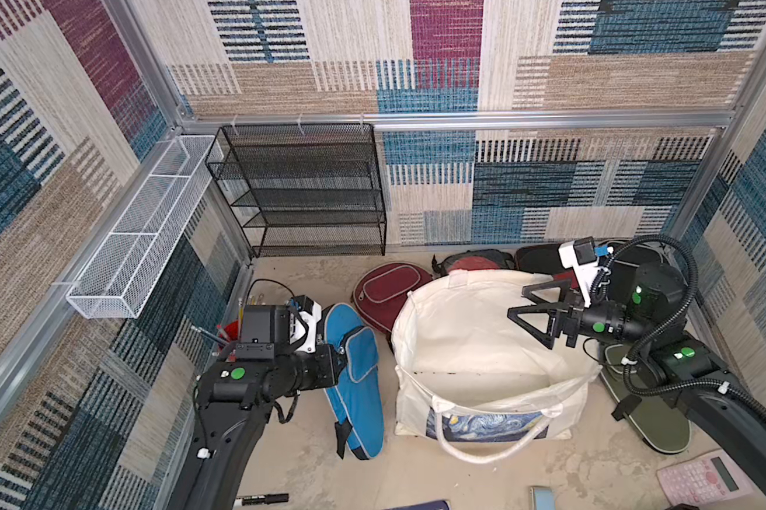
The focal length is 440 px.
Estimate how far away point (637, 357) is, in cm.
57.2
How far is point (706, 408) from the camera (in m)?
0.51
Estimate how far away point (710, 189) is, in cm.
109.0
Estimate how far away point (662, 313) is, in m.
0.55
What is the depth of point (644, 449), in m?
0.87
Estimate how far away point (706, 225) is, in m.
1.11
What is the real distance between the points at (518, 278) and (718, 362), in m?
0.35
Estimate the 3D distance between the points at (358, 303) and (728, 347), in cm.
87.9
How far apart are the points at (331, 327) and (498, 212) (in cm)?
62.2
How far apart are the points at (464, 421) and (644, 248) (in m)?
0.73
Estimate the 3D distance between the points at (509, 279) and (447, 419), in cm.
27.7
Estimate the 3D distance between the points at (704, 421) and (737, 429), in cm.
3.8
